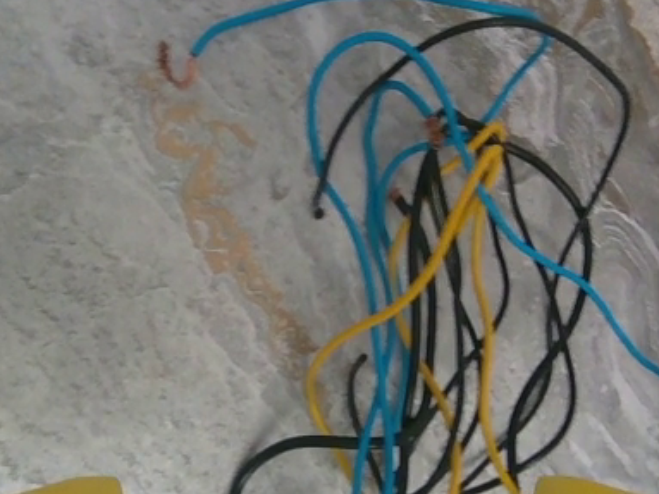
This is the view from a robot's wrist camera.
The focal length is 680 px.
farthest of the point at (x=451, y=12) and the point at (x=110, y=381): the point at (x=451, y=12)
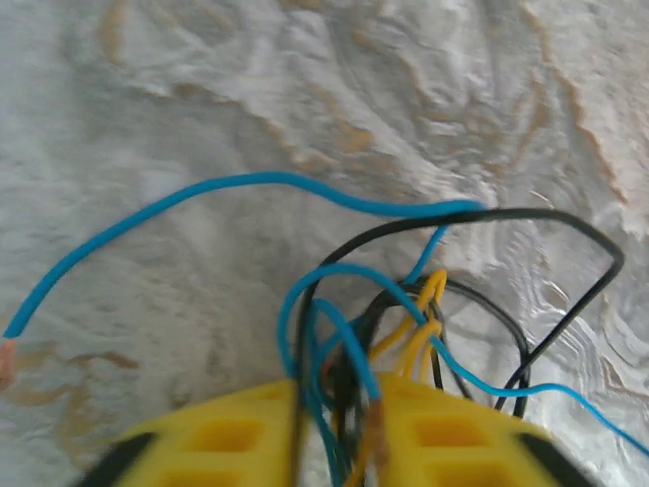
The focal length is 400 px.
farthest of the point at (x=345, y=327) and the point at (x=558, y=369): the point at (x=558, y=369)
